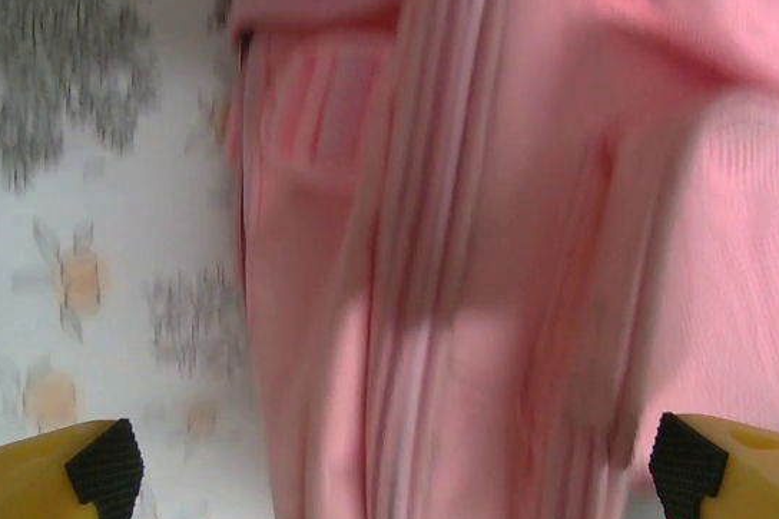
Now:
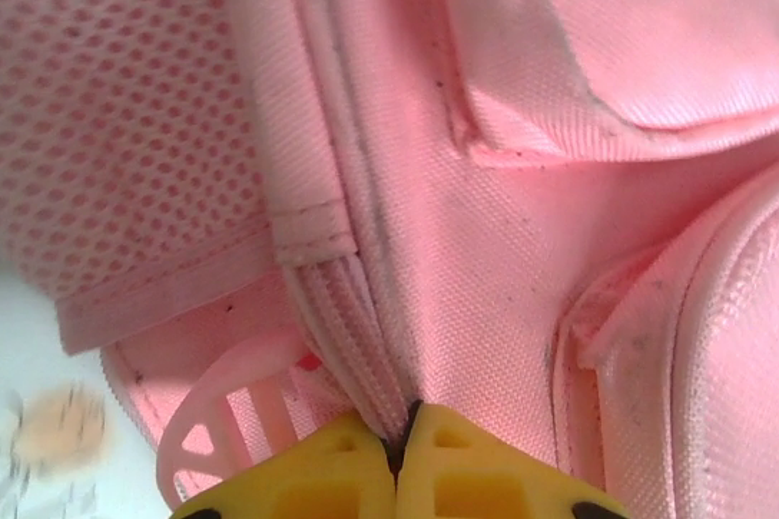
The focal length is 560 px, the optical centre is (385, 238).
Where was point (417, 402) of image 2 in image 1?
moved
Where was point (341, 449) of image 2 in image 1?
on the gripper
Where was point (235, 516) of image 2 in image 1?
on the gripper
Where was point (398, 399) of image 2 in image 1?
moved
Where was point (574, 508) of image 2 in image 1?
on the gripper
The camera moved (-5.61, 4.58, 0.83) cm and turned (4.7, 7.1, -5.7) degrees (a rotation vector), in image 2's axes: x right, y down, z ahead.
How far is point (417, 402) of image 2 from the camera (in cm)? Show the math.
In image 1: it moved, so can't triangulate
Depth ~ 8.9 cm
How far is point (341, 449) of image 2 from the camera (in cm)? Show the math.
In image 1: it moves with the camera, so can't triangulate
Depth ~ 7.8 cm
